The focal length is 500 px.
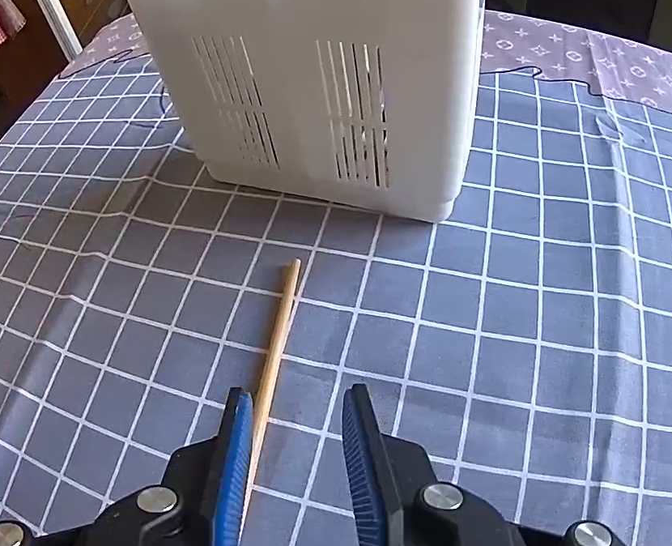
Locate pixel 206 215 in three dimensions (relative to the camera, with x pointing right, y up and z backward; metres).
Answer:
(-0.067, 0.030, -0.254)

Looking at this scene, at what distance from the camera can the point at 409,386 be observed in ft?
0.63

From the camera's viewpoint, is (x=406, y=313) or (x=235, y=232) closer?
(x=406, y=313)

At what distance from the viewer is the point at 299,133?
209 millimetres

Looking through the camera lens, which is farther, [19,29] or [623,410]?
[19,29]

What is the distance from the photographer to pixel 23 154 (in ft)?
1.03

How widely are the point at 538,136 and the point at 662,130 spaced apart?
0.10 m

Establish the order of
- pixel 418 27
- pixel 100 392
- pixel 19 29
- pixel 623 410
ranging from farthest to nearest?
pixel 19 29 > pixel 100 392 > pixel 623 410 > pixel 418 27

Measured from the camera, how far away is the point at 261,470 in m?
0.18

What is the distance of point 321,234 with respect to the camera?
23.8 centimetres

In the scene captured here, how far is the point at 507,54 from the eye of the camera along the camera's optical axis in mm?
310

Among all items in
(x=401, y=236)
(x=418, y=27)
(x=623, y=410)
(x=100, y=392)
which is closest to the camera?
(x=418, y=27)

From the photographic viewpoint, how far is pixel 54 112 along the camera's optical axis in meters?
0.34

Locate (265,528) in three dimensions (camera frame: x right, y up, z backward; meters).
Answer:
(-0.025, -0.094, -0.166)

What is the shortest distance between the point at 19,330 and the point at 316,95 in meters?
0.19

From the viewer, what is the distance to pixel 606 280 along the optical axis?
207 mm

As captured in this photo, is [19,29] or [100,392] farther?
[19,29]

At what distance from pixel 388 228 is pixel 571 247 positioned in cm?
9.0

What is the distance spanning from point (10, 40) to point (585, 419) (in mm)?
1453

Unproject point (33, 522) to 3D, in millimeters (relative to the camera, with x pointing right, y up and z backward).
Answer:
(-130, -110, -168)

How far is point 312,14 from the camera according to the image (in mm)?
154

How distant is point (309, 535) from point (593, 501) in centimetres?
10.8

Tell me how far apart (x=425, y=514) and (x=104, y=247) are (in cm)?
22.8
